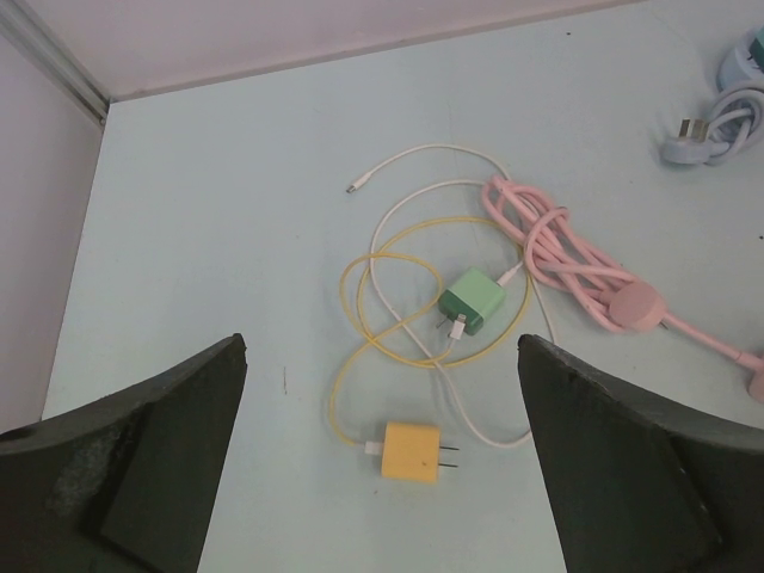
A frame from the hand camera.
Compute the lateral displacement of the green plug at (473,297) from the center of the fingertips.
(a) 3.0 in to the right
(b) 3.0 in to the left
(a)
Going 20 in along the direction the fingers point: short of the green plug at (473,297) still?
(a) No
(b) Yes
(a)
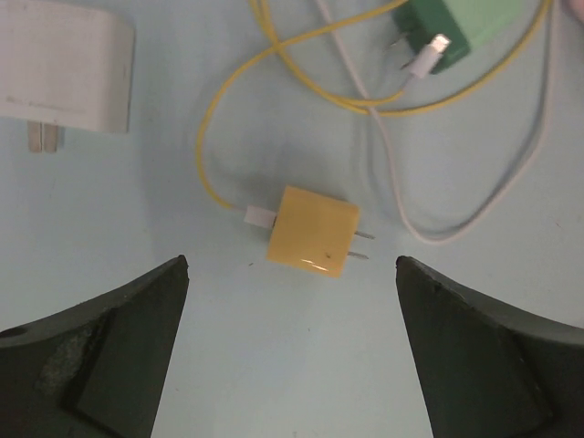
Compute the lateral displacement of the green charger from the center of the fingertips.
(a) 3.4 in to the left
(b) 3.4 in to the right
(b)
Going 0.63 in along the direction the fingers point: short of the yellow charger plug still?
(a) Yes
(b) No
(a)
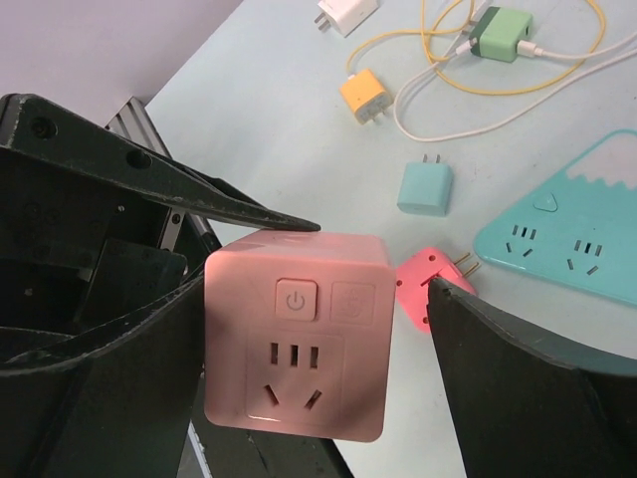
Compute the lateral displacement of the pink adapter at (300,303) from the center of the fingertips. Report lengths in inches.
0.2 in to the left
